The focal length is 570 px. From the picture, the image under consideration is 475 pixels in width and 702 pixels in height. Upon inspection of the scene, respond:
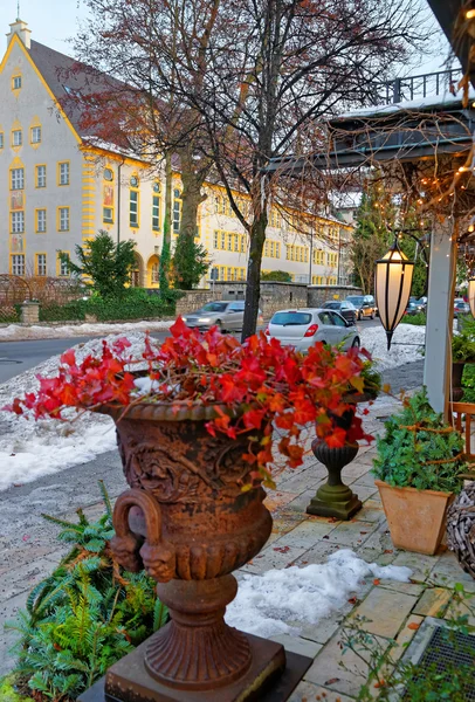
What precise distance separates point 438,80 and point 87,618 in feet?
14.7

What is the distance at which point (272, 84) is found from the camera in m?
8.58

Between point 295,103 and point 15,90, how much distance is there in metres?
33.2

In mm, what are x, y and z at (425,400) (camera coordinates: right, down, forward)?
(1296, 343, 3932)

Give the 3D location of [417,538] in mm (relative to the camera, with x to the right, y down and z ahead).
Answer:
(1143, 1195, 3627)

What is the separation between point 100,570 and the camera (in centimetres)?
273

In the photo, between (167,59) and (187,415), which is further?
(167,59)

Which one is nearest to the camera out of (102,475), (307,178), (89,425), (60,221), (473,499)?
(473,499)

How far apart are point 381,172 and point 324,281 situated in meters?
52.4

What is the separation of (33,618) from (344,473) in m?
3.63

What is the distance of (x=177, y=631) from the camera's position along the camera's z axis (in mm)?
1996

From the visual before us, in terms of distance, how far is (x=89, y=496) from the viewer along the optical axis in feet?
16.7

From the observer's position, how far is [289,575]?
3283 mm

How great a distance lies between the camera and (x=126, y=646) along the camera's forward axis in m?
2.36

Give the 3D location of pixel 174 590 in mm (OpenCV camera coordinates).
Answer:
(-213, 813, 1938)

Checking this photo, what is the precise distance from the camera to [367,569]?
338 centimetres

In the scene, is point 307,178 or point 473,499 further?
point 307,178

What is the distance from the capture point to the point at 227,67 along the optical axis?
30.6 feet

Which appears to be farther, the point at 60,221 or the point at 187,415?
the point at 60,221

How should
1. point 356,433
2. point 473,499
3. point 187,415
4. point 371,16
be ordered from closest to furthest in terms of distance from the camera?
1. point 187,415
2. point 356,433
3. point 473,499
4. point 371,16

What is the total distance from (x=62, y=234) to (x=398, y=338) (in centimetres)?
2341

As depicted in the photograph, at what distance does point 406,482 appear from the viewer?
11.7 feet

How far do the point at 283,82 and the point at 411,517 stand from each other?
7.53 meters
